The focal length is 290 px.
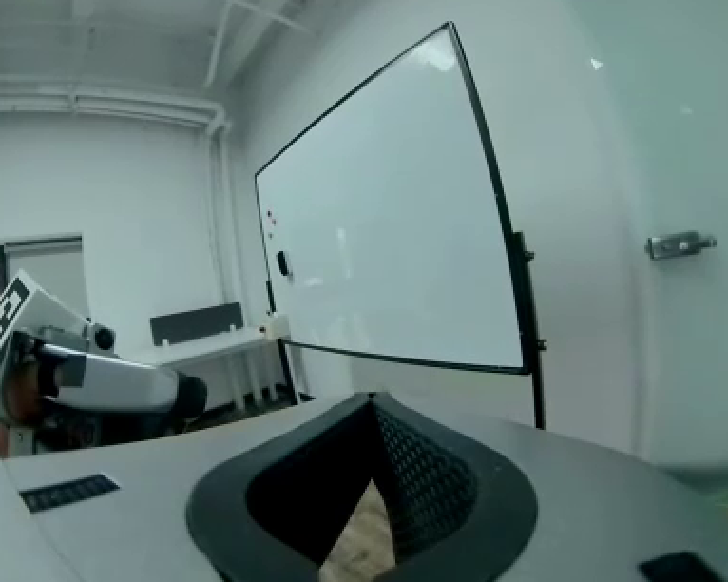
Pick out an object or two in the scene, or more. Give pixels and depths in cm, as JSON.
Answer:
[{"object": "whiteboard", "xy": [386, 219], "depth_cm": 84.3}]

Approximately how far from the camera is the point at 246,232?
2.72 m

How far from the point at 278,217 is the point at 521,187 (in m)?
1.11

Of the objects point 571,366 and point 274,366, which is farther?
point 274,366

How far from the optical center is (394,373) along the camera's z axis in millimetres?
1808

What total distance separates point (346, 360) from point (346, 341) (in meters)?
1.07

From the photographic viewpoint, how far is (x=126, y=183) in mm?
2060

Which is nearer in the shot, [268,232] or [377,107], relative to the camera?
[377,107]

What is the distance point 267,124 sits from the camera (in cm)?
238.0

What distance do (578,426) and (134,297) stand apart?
10.254 ft

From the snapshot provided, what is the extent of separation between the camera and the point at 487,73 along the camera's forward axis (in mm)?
1023

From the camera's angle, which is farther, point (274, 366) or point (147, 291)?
point (274, 366)

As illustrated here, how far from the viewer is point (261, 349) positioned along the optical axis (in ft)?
9.29

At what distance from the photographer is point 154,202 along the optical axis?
2241mm

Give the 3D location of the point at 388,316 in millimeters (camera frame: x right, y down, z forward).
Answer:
(78, 83, 916)

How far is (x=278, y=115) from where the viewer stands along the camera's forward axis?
223.1cm

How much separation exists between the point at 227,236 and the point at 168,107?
136.6 cm

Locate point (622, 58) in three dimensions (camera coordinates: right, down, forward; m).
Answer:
(0.964, -0.837, 0.615)
